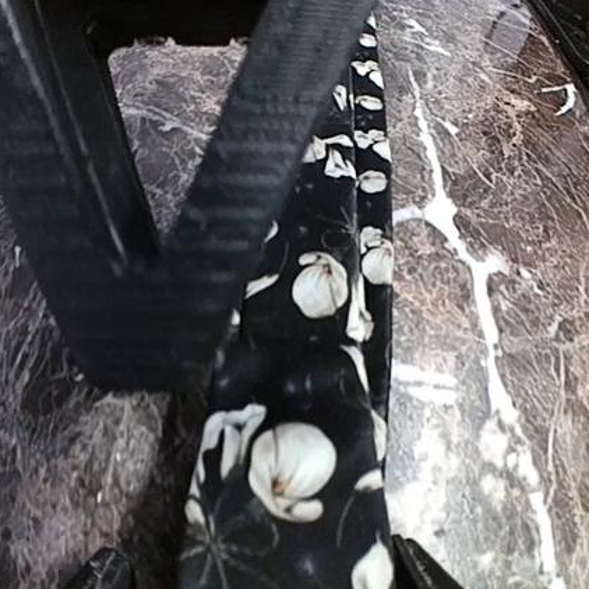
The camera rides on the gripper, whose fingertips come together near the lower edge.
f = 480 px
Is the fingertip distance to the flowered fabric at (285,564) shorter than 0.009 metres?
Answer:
Nope.
